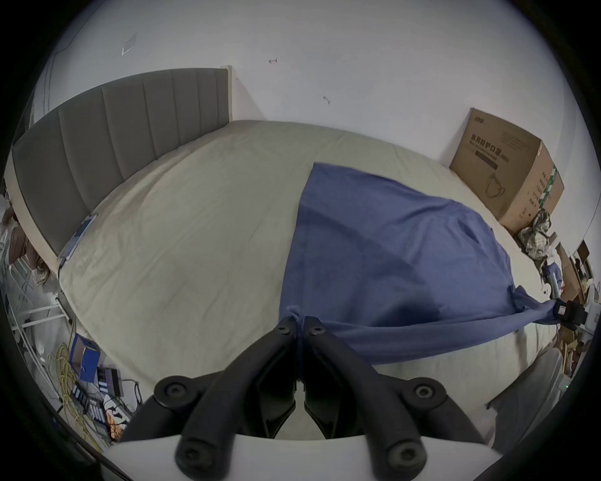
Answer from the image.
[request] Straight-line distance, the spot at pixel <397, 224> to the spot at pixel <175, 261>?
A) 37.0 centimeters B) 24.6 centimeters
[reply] A)
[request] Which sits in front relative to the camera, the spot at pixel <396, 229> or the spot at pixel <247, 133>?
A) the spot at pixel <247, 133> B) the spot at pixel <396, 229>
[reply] B)
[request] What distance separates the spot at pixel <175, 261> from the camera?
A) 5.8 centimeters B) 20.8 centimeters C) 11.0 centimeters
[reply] B)
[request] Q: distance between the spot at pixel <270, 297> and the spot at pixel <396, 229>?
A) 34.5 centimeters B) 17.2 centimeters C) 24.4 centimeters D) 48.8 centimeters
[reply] C)
